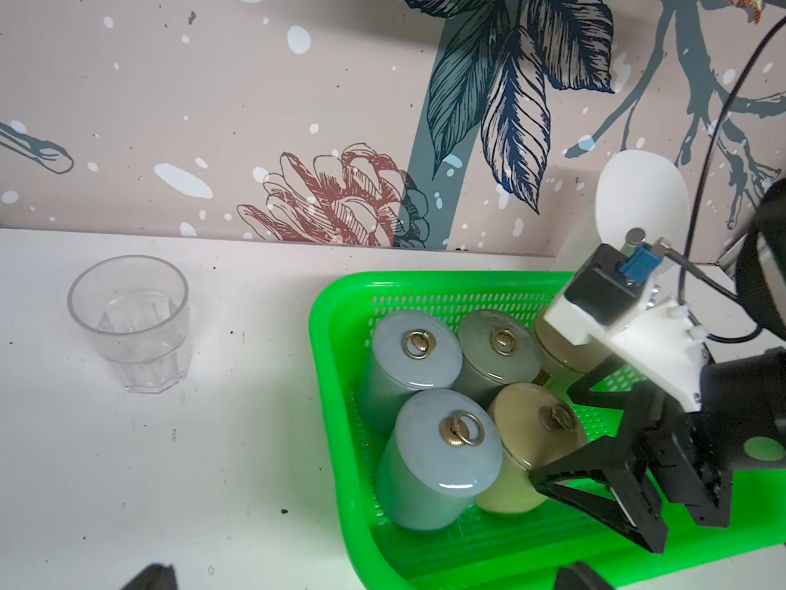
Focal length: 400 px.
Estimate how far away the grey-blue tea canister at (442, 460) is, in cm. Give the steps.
Actual size ≈ 9.8 cm
Edges: (415, 529), (467, 397)
Size in pixels = sqrt((467 - 415)^2 + (529 - 397)^2) = 142 px
Depth = focal length * actual size / size in pixels = 400 * 9.8 / 142 = 27.6 cm
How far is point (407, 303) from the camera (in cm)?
38.0
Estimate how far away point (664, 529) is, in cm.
22.1
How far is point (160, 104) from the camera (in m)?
0.422
